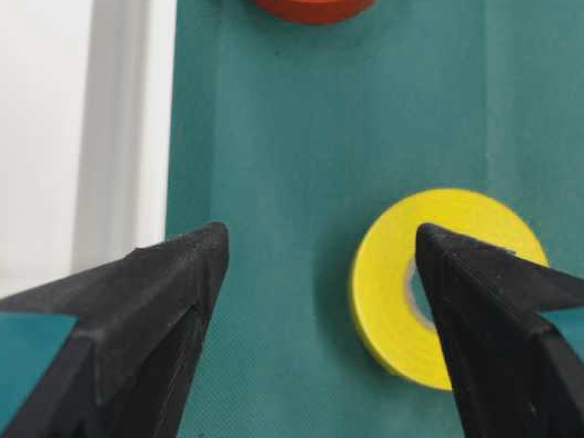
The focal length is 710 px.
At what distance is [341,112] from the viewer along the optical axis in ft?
0.95

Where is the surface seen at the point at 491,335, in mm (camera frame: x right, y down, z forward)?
(32, 18, 112)

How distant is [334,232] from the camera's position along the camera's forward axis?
280mm

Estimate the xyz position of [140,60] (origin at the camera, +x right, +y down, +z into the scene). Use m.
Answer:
(-0.055, -0.057, 0.254)

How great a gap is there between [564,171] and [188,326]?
0.20m

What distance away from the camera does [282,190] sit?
11.13 inches

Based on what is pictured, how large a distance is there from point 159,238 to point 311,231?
66 mm

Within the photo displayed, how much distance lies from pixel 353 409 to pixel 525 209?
10.5 centimetres

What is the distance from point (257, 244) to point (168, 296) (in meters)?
0.16

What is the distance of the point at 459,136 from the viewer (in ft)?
0.95

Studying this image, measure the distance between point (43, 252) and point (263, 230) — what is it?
0.09m

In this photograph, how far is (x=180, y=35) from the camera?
296 mm

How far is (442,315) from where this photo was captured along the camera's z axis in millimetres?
145

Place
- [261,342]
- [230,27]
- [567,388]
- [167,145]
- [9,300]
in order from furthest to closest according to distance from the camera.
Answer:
[230,27] > [261,342] > [167,145] > [9,300] > [567,388]

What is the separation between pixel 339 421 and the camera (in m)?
0.27

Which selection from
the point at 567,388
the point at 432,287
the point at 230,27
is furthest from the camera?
the point at 230,27

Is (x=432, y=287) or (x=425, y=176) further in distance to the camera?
(x=425, y=176)

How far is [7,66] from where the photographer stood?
28.8 centimetres

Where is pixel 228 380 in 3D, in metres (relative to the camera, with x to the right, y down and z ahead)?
(-0.024, 0.061, 0.266)

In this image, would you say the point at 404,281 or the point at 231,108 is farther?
the point at 231,108

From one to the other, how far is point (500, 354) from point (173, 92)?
0.695 ft

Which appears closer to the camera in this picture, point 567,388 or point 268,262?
point 567,388

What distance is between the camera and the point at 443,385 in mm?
252
